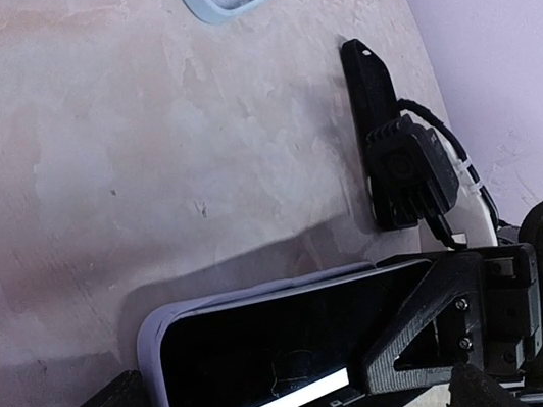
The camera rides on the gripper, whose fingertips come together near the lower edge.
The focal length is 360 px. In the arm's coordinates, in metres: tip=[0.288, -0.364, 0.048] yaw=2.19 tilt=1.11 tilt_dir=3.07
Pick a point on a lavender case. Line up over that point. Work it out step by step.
Lavender case: at (151, 360)
Spot straight below the gripper: (242, 383)
Offset right in the picture ≈ -0.029 m
Offset up in the picture ≈ 0.008 m
Picture right, in the arm's axes = (cos(yaw), sin(yaw)) = (cos(2.19), sin(2.19)) = (-0.580, 0.814)
Picture up, in the arm's axes = (-sin(yaw), cos(yaw)) = (-0.814, -0.580)
Move = offset right * picture right + offset up * picture up = -0.029 * (-0.580, 0.814) + 0.008 * (-0.814, -0.580) = (0.010, -0.028) m
Target = tip + move = (0.288, -0.364) + (0.010, -0.028) = (0.298, -0.392) m
Distance to move = sqrt(0.010^2 + (-0.028)^2) = 0.030 m
Already lined up (within 0.02 m)? 0.030 >= 0.02, so no
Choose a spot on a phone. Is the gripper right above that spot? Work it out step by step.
Phone: at (261, 357)
Spot straight below the gripper: (242, 383)
Offset right in the picture ≈ 0.007 m
Offset up in the picture ≈ 0.008 m
Picture right, in the arm's axes = (cos(yaw), sin(yaw)) = (cos(2.19), sin(2.19)) = (-0.580, 0.814)
Picture up, in the arm's axes = (-sin(yaw), cos(yaw)) = (-0.814, -0.580)
Move = offset right * picture right + offset up * picture up = 0.007 * (-0.580, 0.814) + 0.008 * (-0.814, -0.580) = (-0.011, 0.001) m
Target = tip + move = (0.288, -0.364) + (-0.011, 0.001) = (0.277, -0.363) m
Distance to move = sqrt((-0.011)^2 + 0.001^2) = 0.011 m
Lined up (within 0.02 m)? 0.011 < 0.02, so yes
